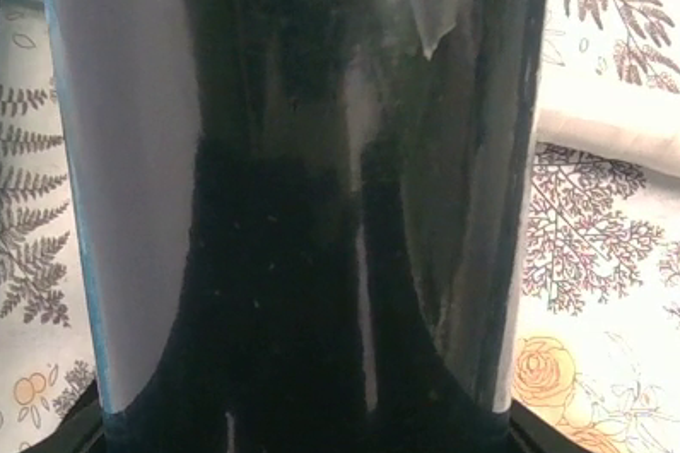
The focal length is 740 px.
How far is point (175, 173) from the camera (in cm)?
8.1
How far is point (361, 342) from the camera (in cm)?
8.6
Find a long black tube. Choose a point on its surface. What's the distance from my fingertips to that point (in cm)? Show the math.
Where the fingertips would meet: pixel (315, 398), depth ≈ 14.9 cm
Long black tube: pixel (299, 156), depth ≈ 7.7 cm
Forward = object depth - fingertip depth = 7.7 - 14.9 = -7.2 cm
Right of the fingertips ≈ -0.1 cm
Down from the fingertips ≈ -3.4 cm
Straight-line distance = √(forward² + right² + down²) = √((-7.2)² + (-0.1)² + (-3.4)²) = 8.0 cm
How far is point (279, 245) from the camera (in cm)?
8.1
